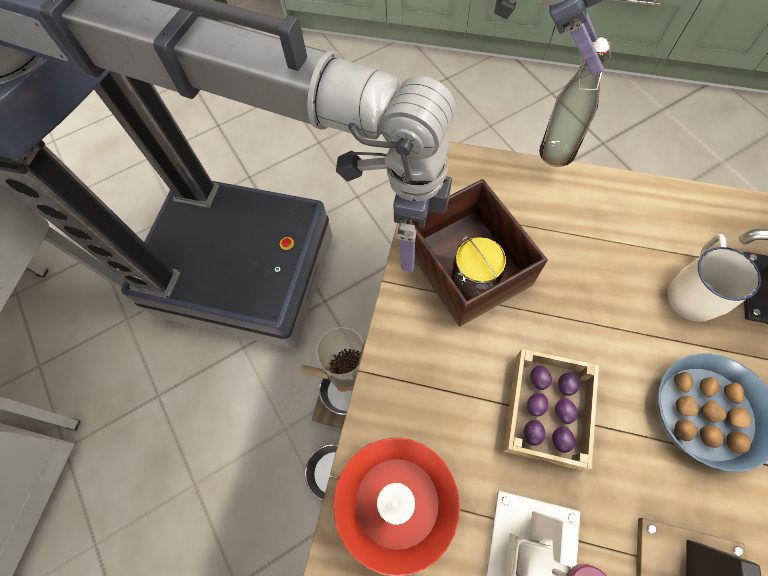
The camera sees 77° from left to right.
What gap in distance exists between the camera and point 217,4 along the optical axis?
0.457m

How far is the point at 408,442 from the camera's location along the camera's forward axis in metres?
0.765

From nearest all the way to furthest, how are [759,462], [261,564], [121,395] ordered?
1. [759,462]
2. [261,564]
3. [121,395]

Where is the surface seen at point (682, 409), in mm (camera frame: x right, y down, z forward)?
(496, 202, 804)

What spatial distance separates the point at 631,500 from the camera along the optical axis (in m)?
0.777

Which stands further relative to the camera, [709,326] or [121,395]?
[121,395]

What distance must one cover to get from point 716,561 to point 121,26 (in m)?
0.980

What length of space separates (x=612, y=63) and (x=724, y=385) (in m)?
1.822

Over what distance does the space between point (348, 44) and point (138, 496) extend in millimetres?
2105

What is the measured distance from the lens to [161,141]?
139.3 centimetres

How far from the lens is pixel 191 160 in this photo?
5.044 feet

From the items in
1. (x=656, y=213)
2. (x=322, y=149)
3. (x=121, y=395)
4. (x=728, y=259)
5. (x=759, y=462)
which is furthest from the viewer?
(x=322, y=149)

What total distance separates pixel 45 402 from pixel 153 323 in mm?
439

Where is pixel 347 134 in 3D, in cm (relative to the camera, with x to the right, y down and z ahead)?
(-16.0, -67.3, 212.1)

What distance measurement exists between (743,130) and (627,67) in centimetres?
54.9

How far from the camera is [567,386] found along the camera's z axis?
32.03 inches

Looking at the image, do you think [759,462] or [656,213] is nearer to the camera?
[759,462]

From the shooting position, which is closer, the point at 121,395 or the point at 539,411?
the point at 539,411

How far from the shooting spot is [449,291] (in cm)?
84.9

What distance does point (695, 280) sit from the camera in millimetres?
822

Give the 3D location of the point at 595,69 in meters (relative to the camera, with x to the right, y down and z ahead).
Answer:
(0.330, -0.341, 0.754)

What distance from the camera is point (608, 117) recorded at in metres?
2.097

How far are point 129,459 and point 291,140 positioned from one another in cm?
139.2
